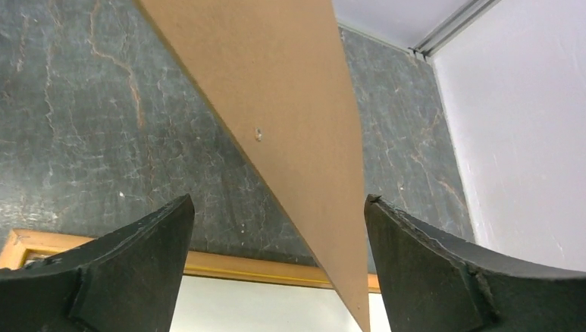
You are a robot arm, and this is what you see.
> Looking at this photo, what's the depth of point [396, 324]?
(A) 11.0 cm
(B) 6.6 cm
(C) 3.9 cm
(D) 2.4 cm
A
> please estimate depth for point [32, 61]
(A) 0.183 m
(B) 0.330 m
B
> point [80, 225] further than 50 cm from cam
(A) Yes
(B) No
B
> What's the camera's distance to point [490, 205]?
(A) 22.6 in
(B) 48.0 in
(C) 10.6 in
A
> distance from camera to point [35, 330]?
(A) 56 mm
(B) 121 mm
A
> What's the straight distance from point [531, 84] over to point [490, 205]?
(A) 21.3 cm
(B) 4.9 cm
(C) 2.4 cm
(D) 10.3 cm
A
